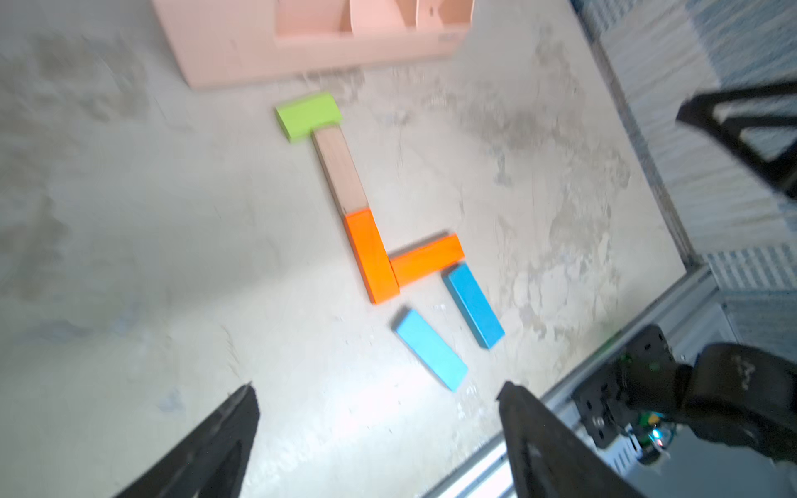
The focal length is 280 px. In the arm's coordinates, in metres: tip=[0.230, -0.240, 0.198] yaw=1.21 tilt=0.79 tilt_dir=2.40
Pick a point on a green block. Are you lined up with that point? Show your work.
Green block: at (311, 113)
Where the gripper would land if lowered vertically: (320, 349)
Gap right in the image ~ -0.023 m
Gap up in the image ~ 0.218 m
Image right, in the arm's axes = (cos(yaw), sin(yaw)) = (cos(1.21), sin(1.21)) = (0.353, 0.936)
Image up, in the arm's axes = (-sin(yaw), cos(yaw)) = (-0.936, 0.353)
Move = gap right * image right + gap up * image up = -0.023 * (0.353, 0.936) + 0.218 * (-0.936, 0.353) = (-0.212, 0.055) m
Target = tip + move = (0.230, -0.240) + (-0.212, 0.055) = (0.018, -0.185) m
Distance to move = sqrt((-0.212)**2 + 0.055**2) = 0.219 m
Lined up (within 0.02 m)? 0.219 >= 0.02, so no
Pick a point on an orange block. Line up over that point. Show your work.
Orange block: at (361, 225)
Where the gripper would land if lowered vertically: (320, 349)
Gap right in the image ~ 0.032 m
Gap up in the image ~ 0.111 m
Image right, in the arm's axes = (cos(yaw), sin(yaw)) = (cos(1.21), sin(1.21)) = (0.353, 0.936)
Image up, in the arm's axes = (-sin(yaw), cos(yaw)) = (-0.936, 0.353)
Move = gap right * image right + gap up * image up = 0.032 * (0.353, 0.936) + 0.111 * (-0.936, 0.353) = (-0.093, 0.069) m
Target = tip + move = (0.230, -0.240) + (-0.093, 0.069) = (0.137, -0.171) m
Distance to move = sqrt((-0.093)**2 + 0.069**2) = 0.116 m
Lined up to begin with (within 0.02 m)? 0.116 >= 0.02, so no
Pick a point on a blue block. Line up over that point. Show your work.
Blue block: at (413, 329)
Where the gripper would land if lowered vertically: (320, 349)
Gap right in the image ~ 0.090 m
Gap up in the image ~ 0.016 m
Image right, in the arm's axes = (cos(yaw), sin(yaw)) = (cos(1.21), sin(1.21)) = (0.353, 0.936)
Image up, in the arm's axes = (-sin(yaw), cos(yaw)) = (-0.936, 0.353)
Move = gap right * image right + gap up * image up = 0.090 * (0.353, 0.936) + 0.016 * (-0.936, 0.353) = (0.017, 0.090) m
Target = tip + move = (0.230, -0.240) + (0.017, 0.090) = (0.247, -0.150) m
Distance to move = sqrt(0.017**2 + 0.090**2) = 0.092 m
Lined up to begin with (within 0.02 m)? 0.092 >= 0.02, so no
